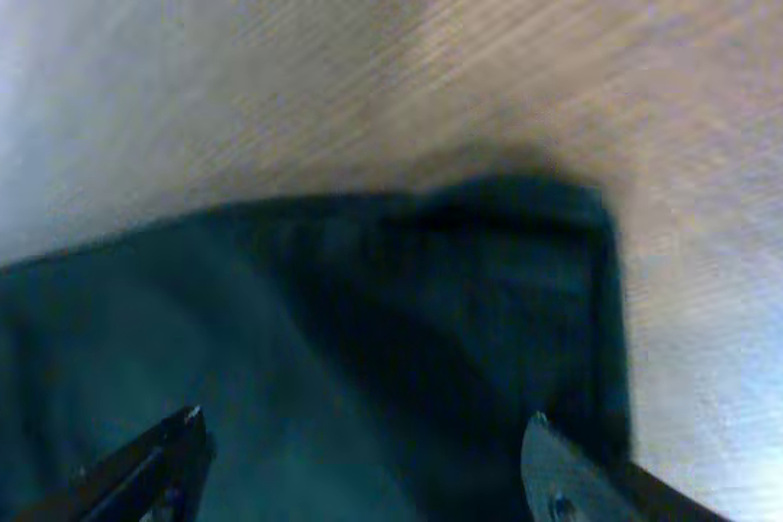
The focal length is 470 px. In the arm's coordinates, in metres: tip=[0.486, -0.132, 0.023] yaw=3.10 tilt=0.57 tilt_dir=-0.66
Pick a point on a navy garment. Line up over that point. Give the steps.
Navy garment: pixel (371, 325)
Spot straight below the gripper: (410, 391)
Error right in the image ≈ -0.011 m
Error up in the image ≈ 0.016 m
Image right, in the arm's axes = (cos(yaw), sin(yaw)) = (cos(3.10), sin(3.10)) = (-0.999, 0.042)
Image up, in the arm's axes = (-sin(yaw), cos(yaw)) = (-0.042, -0.999)
Move = error right * image right + error up * image up = -0.011 * (-0.999, 0.042) + 0.016 * (-0.042, -0.999) = (0.010, -0.016) m
Target = tip + move = (0.486, -0.132) + (0.010, -0.016) = (0.496, -0.148) m
Length of the move = sqrt(0.010^2 + (-0.016)^2) = 0.019 m
Lined up to begin with (within 0.02 m)? 0.019 < 0.02, so yes
